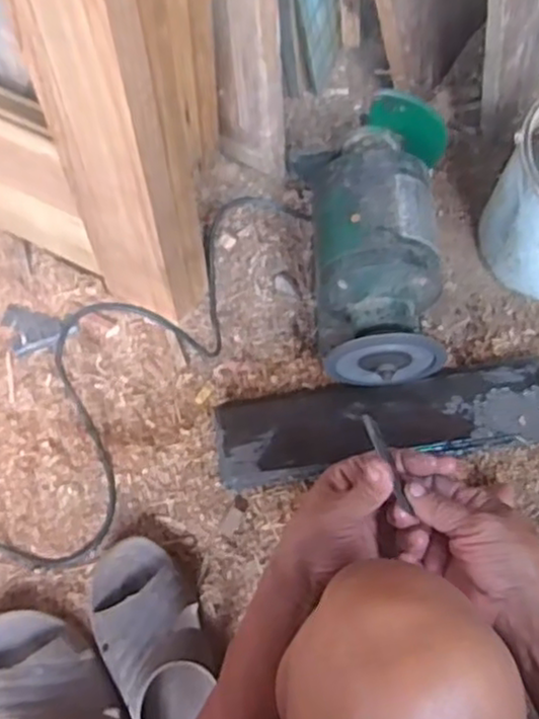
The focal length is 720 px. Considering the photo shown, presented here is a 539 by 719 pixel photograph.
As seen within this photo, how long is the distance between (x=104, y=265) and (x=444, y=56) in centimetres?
53.1

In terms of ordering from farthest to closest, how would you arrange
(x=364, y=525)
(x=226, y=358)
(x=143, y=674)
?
(x=226, y=358) → (x=143, y=674) → (x=364, y=525)

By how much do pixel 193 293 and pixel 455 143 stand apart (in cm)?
40.3

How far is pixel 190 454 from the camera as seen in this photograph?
2.696 ft

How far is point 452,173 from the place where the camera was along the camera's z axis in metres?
0.947

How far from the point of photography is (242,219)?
92.9 centimetres

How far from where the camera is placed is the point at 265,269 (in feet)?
2.954

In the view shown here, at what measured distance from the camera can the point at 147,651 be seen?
70.8 cm

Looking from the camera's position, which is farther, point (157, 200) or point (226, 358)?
point (226, 358)

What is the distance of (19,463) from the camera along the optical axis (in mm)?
853

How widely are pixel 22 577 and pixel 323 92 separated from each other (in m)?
0.746

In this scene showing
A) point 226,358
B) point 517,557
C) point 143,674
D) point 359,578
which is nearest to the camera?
point 359,578

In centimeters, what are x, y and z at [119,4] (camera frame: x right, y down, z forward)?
(-10.8, -25.5, 54.2)

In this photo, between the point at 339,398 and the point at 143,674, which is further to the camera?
the point at 339,398

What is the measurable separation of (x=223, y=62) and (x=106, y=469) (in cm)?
48.7

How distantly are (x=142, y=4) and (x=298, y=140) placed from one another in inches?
17.77

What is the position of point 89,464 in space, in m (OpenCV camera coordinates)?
(-0.208, 0.123, 0.836)

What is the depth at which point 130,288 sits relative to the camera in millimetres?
857

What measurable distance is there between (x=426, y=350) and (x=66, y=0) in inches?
16.65

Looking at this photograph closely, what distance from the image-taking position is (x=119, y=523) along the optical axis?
81.1 centimetres

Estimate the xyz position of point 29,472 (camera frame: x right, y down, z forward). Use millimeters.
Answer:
(-281, 134, 847)

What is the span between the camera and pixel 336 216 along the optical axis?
0.727 metres

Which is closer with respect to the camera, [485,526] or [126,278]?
[485,526]
